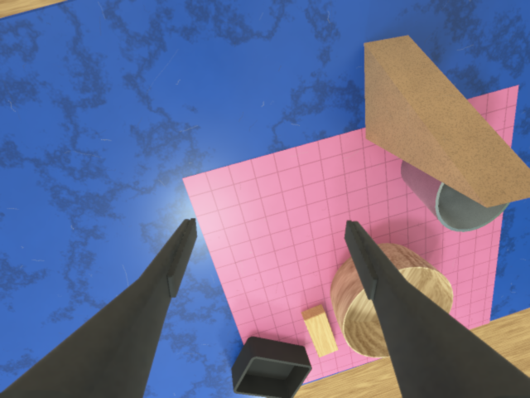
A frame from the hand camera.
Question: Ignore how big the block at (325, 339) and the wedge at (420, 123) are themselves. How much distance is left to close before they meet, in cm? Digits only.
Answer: 23.3

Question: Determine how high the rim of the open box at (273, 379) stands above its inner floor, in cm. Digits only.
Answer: 3.0

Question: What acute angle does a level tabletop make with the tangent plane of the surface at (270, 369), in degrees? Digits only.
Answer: 0

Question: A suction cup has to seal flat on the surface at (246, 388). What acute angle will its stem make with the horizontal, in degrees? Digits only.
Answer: 1

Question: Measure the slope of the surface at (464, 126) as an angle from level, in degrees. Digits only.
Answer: 61

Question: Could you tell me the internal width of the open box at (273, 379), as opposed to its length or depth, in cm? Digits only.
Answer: 6.5

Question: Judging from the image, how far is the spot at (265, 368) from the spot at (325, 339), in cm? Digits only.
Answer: 10.2

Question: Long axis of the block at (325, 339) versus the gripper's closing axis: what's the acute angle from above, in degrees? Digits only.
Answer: 70

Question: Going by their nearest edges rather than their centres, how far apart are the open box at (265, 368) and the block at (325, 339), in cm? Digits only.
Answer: 1.4

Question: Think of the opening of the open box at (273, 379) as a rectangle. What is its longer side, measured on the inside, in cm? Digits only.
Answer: 8.6

